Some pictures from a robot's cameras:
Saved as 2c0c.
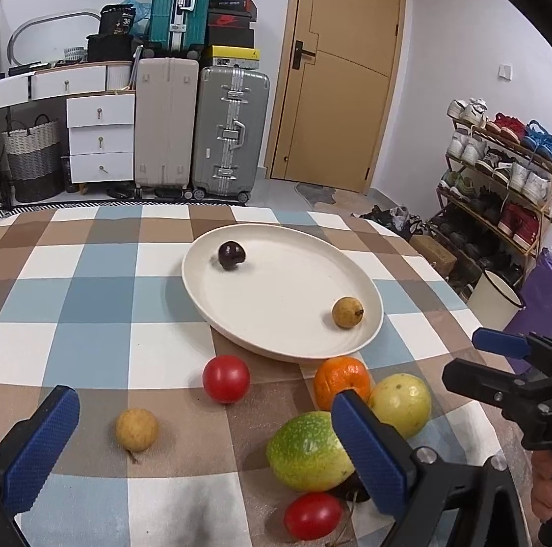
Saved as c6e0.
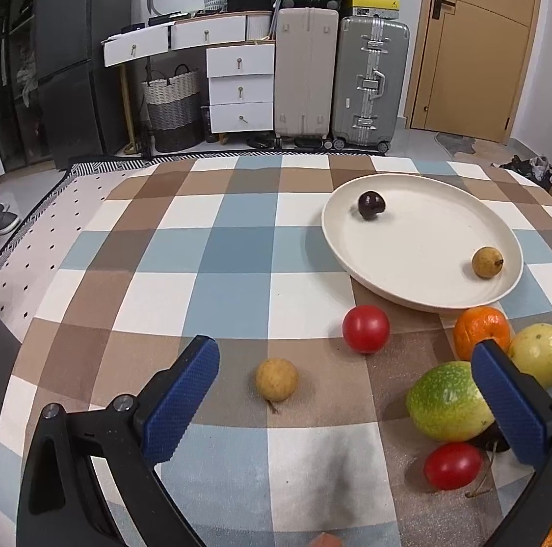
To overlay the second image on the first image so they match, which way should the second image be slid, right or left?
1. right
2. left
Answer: 2
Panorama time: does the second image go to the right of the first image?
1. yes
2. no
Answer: 2
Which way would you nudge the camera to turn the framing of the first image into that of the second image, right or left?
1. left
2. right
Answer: 1
